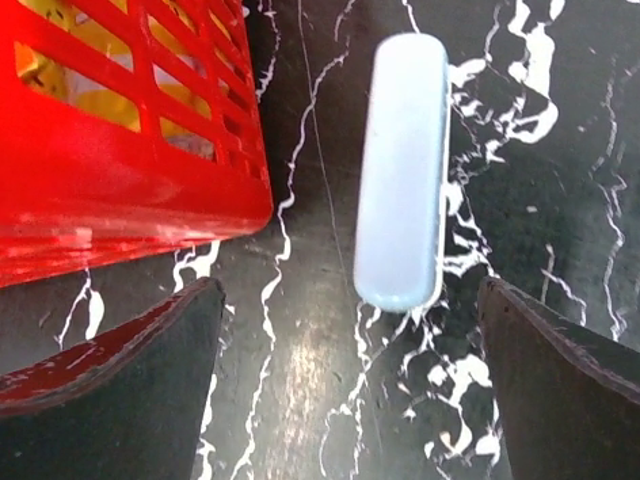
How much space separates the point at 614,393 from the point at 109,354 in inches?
3.20

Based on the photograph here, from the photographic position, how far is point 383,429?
0.227 metres

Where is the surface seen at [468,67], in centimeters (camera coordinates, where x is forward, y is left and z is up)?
(22.6, -6.5, 7.6)

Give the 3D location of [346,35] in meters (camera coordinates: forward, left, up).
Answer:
(0.243, -0.012, 0.095)

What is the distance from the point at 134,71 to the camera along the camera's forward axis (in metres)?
0.128

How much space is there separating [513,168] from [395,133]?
61 millimetres

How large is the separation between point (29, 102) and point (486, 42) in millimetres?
191

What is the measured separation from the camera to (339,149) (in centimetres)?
24.0

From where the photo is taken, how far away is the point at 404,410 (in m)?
0.224

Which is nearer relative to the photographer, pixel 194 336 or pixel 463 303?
pixel 194 336

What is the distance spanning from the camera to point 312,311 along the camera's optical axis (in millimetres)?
239

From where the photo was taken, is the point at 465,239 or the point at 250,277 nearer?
the point at 465,239

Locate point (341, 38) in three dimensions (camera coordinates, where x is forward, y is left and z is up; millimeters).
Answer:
(244, -10, 94)

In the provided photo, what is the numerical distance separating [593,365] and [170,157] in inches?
4.30

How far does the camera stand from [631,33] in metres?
0.207

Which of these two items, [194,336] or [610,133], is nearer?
[194,336]

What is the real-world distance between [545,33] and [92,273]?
24.1cm

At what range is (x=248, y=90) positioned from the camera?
0.743 feet

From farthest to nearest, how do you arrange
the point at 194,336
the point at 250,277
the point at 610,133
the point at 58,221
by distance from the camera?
the point at 250,277
the point at 610,133
the point at 194,336
the point at 58,221

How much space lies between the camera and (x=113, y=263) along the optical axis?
270mm

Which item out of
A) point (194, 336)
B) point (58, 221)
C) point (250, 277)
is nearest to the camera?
point (58, 221)

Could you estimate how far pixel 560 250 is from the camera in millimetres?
210

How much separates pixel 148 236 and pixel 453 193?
0.127 m
